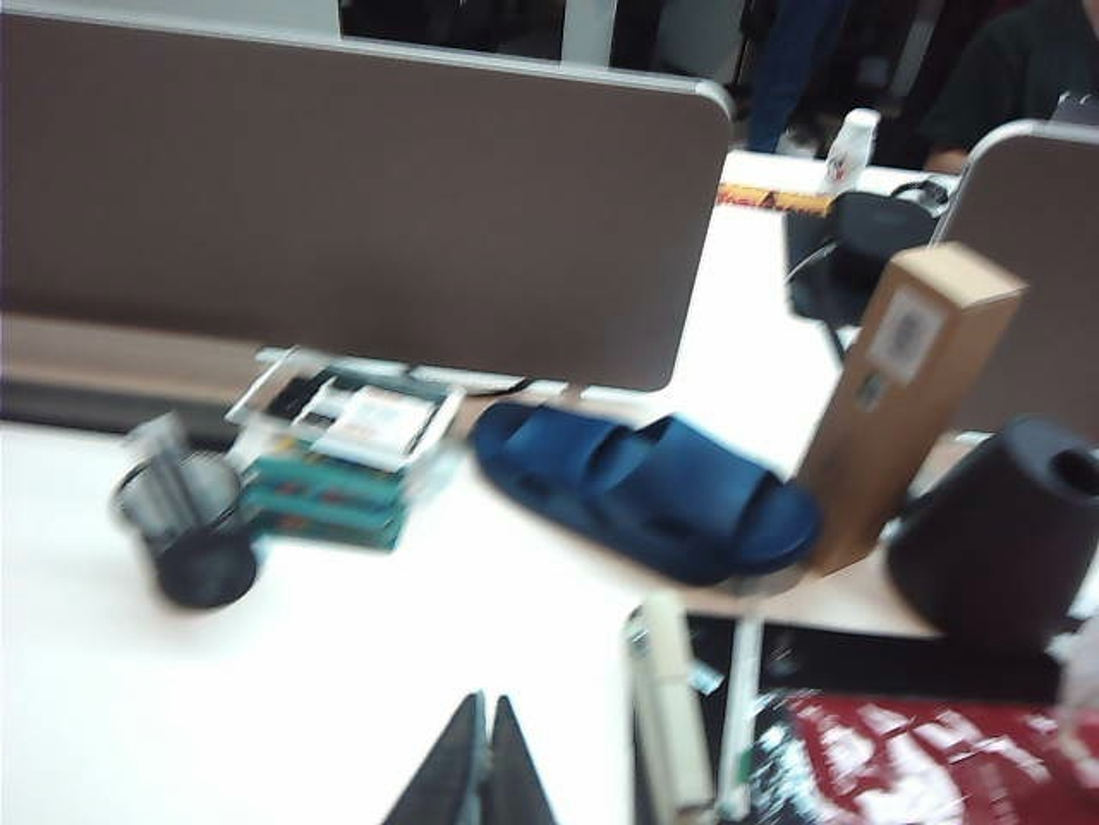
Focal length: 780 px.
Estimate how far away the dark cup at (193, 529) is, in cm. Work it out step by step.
Physical span: about 7.2 cm
Opposite edges: (147, 552), (238, 507)
Apparent span = sqrt((238 - 147)^2 + (552 - 507)^2) = 102 px
Depth = focal length * physical span / apparent span = 780 * 7.2 / 102 = 55.1 cm
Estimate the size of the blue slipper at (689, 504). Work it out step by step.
Physical span: about 32.3 cm
Opposite edges: (489, 408), (800, 558)
Apparent span = sqrt((800 - 489)^2 + (558 - 408)^2) = 345 px
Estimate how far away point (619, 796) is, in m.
0.537
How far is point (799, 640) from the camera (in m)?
0.638
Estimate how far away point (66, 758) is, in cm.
52.1
